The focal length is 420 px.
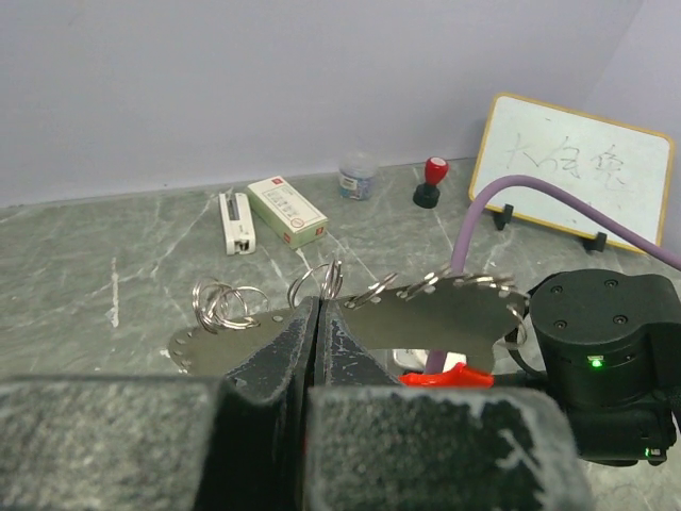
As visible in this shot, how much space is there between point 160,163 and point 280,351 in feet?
1.91

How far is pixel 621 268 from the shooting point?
0.63m

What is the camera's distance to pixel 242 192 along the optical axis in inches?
24.90

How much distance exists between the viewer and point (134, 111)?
53.4 centimetres

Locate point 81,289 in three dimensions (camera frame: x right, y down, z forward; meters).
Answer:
(-0.285, 0.034, 0.457)

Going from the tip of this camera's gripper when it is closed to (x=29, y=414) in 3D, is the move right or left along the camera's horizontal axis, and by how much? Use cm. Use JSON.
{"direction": "left", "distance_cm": 2.6}

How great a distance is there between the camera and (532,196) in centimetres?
65.4

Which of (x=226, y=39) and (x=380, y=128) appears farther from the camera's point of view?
(x=380, y=128)

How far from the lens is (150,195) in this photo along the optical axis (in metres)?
0.59

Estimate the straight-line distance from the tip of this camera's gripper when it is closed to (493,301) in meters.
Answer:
0.06

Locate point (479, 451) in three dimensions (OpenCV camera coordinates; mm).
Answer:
(10, 15, 31)

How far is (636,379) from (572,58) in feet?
2.43

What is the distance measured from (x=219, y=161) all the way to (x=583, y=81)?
2.337 ft

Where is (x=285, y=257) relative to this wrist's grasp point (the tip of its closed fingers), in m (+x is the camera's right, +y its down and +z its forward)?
(-0.071, -0.020, 0.391)

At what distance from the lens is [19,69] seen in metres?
0.46

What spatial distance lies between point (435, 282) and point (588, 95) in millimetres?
892

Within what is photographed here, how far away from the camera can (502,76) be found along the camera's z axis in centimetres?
72.7

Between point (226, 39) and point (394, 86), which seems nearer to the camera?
point (226, 39)

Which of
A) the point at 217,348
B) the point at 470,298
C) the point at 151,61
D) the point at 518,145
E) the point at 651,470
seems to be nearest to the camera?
the point at 470,298

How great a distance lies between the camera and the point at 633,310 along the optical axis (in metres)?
0.21

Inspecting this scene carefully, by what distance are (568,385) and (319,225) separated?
0.38m

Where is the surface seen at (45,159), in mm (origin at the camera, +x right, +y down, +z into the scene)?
(-379, -128, 531)

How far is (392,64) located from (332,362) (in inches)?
25.05

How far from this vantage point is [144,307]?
453 mm

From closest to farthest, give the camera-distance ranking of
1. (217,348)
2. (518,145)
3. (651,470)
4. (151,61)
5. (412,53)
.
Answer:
(217,348) < (651,470) < (151,61) < (412,53) < (518,145)

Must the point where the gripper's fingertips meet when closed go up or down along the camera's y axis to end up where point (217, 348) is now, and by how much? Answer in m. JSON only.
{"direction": "down", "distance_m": 0.021}

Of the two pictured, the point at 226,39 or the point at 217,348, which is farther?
the point at 226,39
